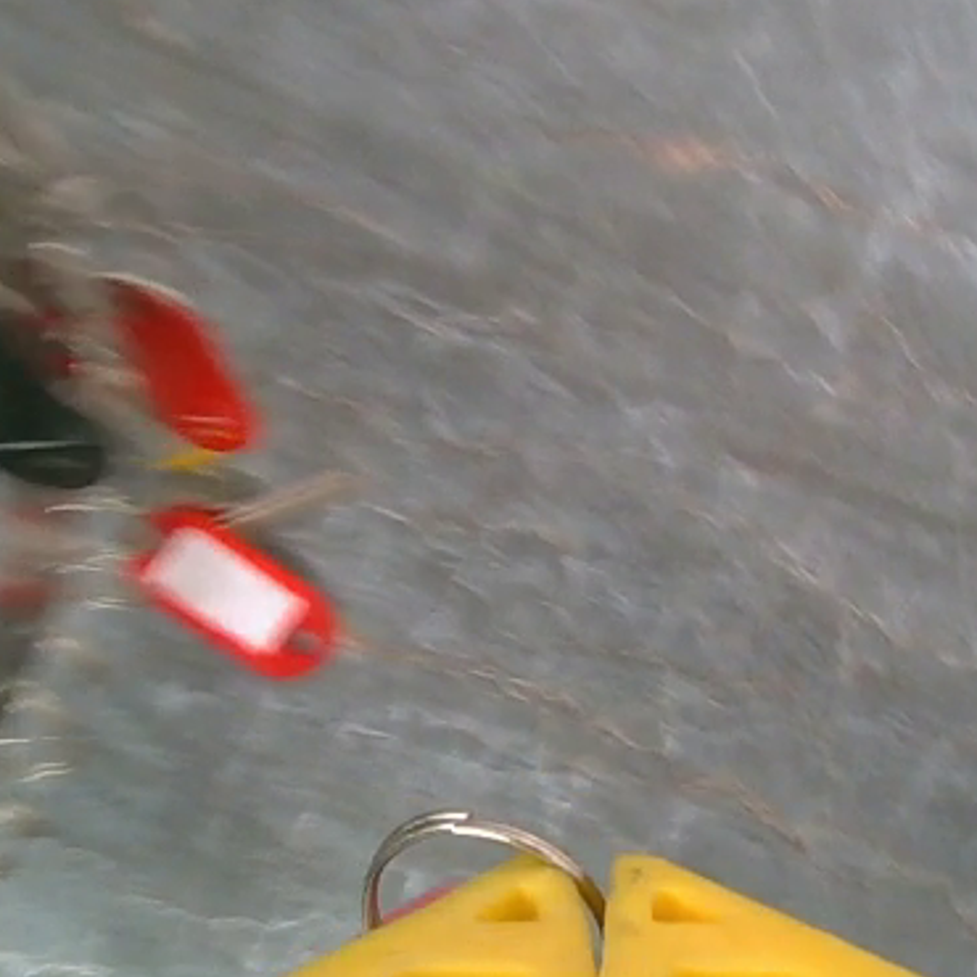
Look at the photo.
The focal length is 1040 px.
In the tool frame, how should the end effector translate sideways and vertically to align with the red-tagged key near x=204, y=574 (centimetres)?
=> Left: 8.9 cm and down: 3.9 cm.
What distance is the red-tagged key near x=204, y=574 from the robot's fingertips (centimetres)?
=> 16.4 cm.
